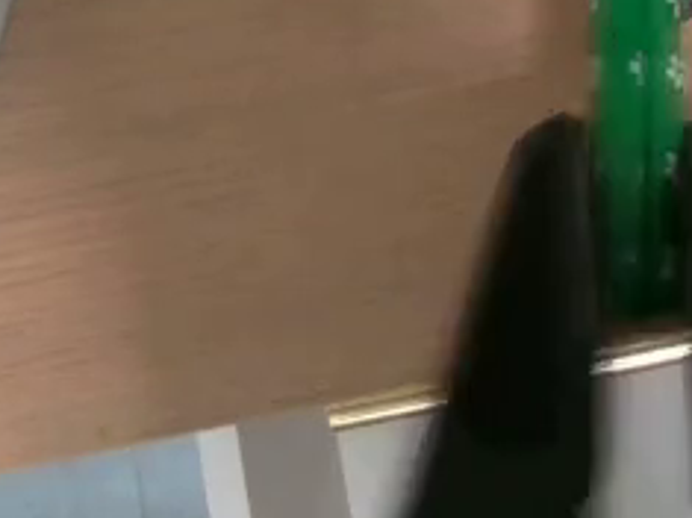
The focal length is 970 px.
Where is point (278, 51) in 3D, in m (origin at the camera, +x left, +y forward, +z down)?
(0.009, 0.144, -0.031)

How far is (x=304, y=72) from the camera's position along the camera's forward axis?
0.14 m

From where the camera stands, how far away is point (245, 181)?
144 millimetres

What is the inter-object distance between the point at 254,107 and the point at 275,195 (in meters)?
0.01

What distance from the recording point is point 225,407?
5.57 inches

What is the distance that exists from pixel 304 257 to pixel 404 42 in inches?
1.33

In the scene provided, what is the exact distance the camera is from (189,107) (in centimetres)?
14.8

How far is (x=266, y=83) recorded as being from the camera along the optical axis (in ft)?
0.47

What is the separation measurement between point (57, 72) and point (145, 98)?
0.051ft

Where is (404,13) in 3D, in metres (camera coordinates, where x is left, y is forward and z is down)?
(-0.009, 0.138, -0.036)

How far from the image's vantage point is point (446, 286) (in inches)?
5.21

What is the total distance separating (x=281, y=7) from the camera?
0.14 metres

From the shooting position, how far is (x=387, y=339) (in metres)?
0.14

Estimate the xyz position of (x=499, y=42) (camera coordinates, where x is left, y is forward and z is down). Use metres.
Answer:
(-0.022, 0.133, -0.031)

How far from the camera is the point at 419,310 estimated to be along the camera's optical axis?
0.13 m
